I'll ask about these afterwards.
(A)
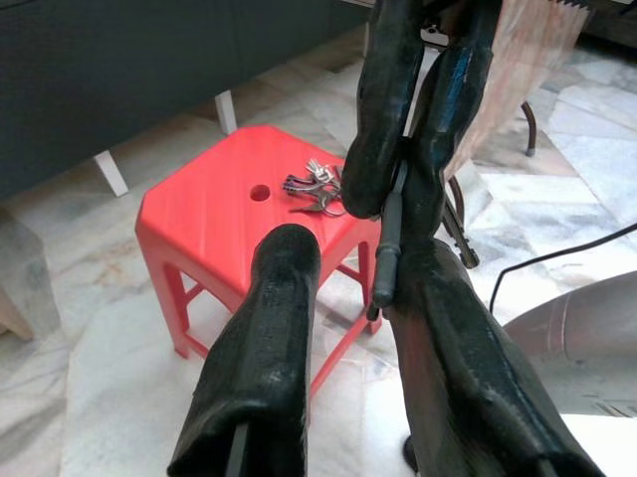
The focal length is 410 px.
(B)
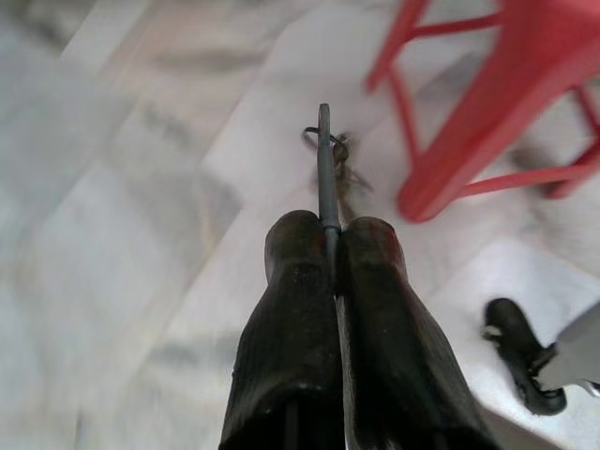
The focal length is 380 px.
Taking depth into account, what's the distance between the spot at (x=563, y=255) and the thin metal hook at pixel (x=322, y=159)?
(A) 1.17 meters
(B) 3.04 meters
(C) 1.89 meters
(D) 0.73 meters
D
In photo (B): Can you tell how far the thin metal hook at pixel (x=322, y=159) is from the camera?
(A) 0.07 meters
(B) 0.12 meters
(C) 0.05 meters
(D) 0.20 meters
B
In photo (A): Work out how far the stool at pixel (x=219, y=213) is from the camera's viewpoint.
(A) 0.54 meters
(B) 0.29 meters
A
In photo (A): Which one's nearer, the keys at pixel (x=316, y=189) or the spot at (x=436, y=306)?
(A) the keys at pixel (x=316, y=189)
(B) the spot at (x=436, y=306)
B
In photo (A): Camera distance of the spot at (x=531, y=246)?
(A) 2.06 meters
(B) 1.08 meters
B
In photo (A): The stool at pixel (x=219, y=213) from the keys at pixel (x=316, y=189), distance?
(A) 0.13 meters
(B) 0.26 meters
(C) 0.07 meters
A
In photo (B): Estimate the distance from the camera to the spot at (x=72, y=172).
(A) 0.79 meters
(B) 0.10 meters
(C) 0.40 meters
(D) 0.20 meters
A
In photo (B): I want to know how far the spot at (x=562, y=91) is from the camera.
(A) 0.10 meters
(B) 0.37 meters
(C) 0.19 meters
B
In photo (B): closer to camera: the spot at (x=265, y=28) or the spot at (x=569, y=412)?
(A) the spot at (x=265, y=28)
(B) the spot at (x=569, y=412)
B
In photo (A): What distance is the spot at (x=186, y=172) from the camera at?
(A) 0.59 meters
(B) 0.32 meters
A
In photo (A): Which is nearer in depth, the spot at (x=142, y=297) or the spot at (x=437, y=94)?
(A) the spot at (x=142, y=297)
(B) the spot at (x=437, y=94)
B
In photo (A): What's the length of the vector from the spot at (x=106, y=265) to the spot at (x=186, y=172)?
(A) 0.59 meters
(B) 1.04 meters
A
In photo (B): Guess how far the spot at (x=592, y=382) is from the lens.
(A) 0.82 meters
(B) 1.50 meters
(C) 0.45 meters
C
